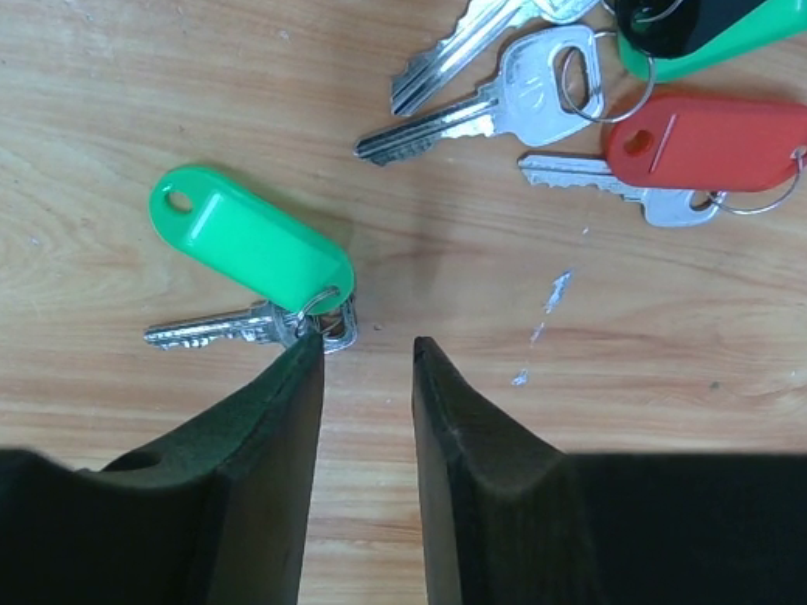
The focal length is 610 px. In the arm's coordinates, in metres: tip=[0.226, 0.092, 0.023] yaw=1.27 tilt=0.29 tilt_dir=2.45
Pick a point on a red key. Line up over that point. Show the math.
Red key: at (699, 143)
Where the gripper would land: (363, 324)
Error right in the picture ≈ 0.074 m
Error up in the picture ≈ 0.050 m
Picture right, in the arm's axes = (cos(yaw), sin(yaw)) = (cos(1.27), sin(1.27)) = (0.296, 0.955)
Picture up, in the arm's axes = (-sin(yaw), cos(yaw)) = (-0.955, 0.296)
Move = error right * picture right + error up * picture up = 0.074 * (0.296, 0.955) + 0.050 * (-0.955, 0.296) = (-0.026, 0.085) m
Goal = tip + move = (0.226, 0.092) + (-0.026, 0.085) = (0.200, 0.177) m
Length of the move = sqrt((-0.026)^2 + 0.085^2) = 0.089 m
Lined up before moving (within 0.02 m)? 0.089 >= 0.02, so no
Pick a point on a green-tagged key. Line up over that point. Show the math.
Green-tagged key: at (202, 213)
Where the gripper would land: (363, 324)
Error right in the picture ≈ -0.034 m
Error up in the picture ≈ 0.036 m
Picture right, in the arm's axes = (cos(yaw), sin(yaw)) = (cos(1.27), sin(1.27)) = (0.296, 0.955)
Picture up, in the arm's axes = (-sin(yaw), cos(yaw)) = (-0.955, 0.296)
Move = error right * picture right + error up * picture up = -0.034 * (0.296, 0.955) + 0.036 * (-0.955, 0.296) = (-0.044, -0.022) m
Goal = tip + move = (0.226, 0.092) + (-0.044, -0.022) = (0.182, 0.070) m
Length of the move = sqrt((-0.044)^2 + (-0.022)^2) = 0.049 m
Lined up before moving (within 0.02 m)? 0.049 >= 0.02, so no
